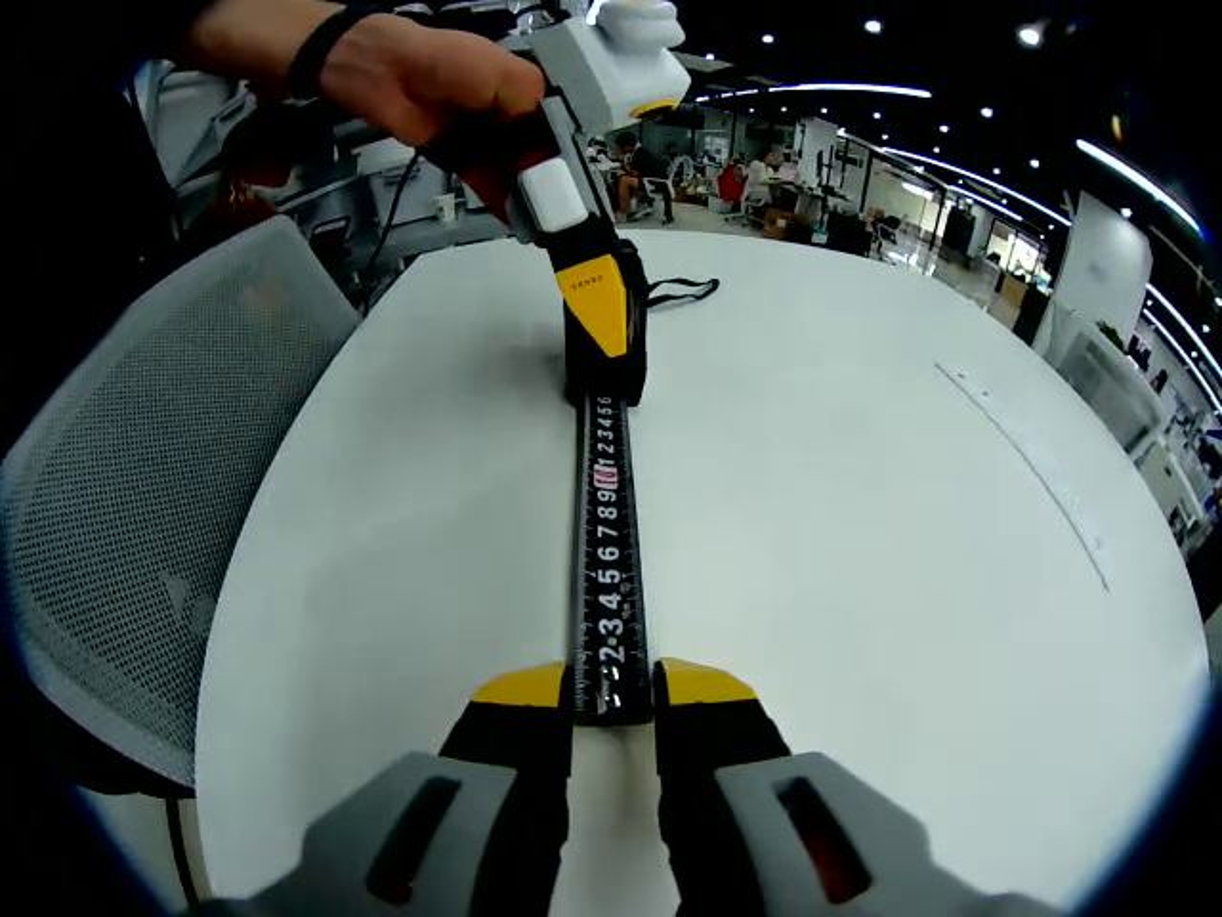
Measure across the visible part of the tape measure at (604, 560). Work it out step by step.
Real size ≈ 2.3 cm
Edges: (575, 560), (638, 560)
Apparent size = 638 - 575 = 63 px
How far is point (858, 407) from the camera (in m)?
0.245
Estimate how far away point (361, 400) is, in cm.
23.5
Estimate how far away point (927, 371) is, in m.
0.302
